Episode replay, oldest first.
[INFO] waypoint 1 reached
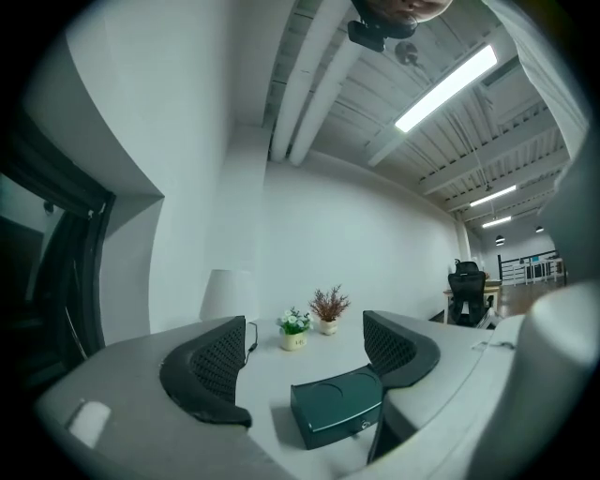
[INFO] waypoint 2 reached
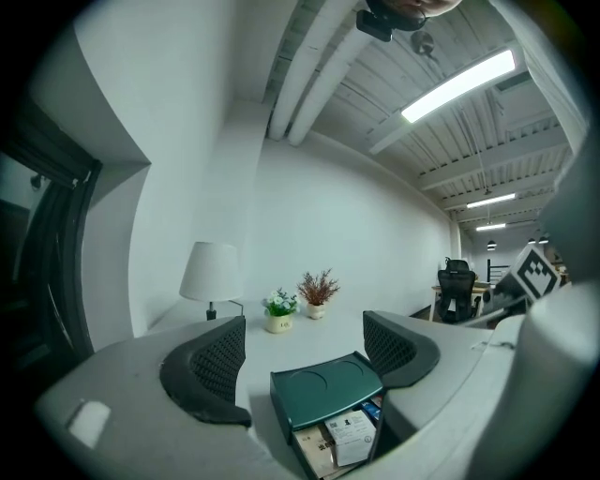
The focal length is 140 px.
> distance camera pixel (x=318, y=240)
142 centimetres.
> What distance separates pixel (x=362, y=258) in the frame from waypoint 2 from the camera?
163 centimetres.
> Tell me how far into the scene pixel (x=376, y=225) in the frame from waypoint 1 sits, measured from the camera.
175 centimetres.
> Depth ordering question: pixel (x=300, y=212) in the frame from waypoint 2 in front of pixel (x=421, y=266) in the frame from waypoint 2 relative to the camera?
Yes.
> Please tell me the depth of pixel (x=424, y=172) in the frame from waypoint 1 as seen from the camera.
208 centimetres.
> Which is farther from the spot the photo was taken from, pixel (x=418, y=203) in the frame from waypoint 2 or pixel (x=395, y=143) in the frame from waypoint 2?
Pixel (x=418, y=203) in the frame from waypoint 2.
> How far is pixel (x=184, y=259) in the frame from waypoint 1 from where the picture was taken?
59 centimetres.
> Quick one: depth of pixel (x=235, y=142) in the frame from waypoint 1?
112 centimetres.
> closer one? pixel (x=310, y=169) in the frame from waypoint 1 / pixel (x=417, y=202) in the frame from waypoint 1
Pixel (x=310, y=169) in the frame from waypoint 1.
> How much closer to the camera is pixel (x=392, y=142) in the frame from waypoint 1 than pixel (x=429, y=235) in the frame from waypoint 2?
111 centimetres.
